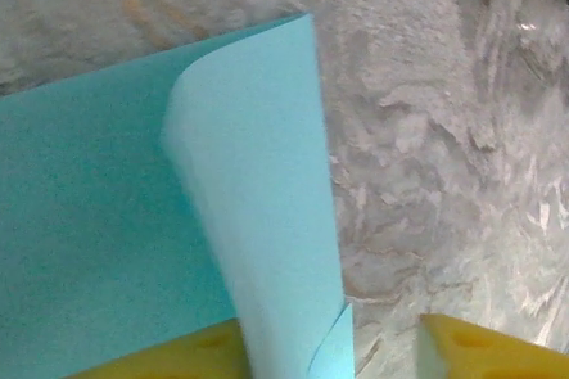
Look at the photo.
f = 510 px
How far are the gripper fingertips from the paper at pixel (61, 229)?
A: 2.8 centimetres
B: 5.6 centimetres
C: 1.4 centimetres
Answer: B
